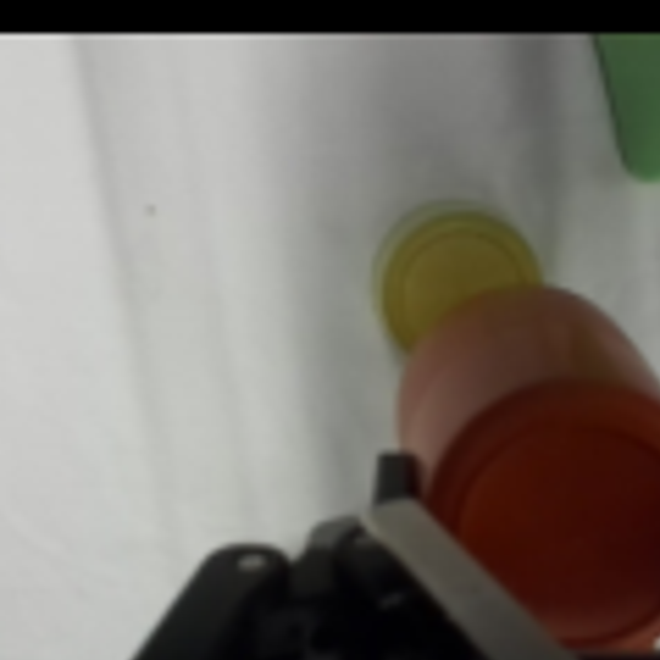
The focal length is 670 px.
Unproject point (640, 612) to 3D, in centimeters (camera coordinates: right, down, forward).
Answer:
(6.1, 5.6, 12.1)

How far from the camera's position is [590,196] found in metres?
0.30

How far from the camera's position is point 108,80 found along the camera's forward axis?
32.9 centimetres

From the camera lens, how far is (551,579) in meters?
0.12

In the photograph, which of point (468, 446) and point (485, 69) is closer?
point (468, 446)

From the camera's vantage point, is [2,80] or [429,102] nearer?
[429,102]

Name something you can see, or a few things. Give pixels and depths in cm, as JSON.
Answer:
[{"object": "white table", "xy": [47, 374], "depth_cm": 34.6}, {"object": "small pale yellow plastic cup", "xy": [457, 268], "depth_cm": 22.5}]

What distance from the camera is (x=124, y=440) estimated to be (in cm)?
34.4

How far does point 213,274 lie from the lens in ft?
1.08

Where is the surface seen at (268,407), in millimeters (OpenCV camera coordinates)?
(-29, 38, 331)

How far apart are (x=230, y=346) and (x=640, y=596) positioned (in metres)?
0.24

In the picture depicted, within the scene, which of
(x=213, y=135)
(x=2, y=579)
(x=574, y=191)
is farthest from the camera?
(x=2, y=579)

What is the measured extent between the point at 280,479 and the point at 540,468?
0.748ft

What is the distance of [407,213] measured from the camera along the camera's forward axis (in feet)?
1.02

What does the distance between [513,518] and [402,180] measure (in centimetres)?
21.7

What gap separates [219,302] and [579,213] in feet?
0.57

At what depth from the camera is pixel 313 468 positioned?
13.01 inches

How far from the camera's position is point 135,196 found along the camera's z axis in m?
0.33
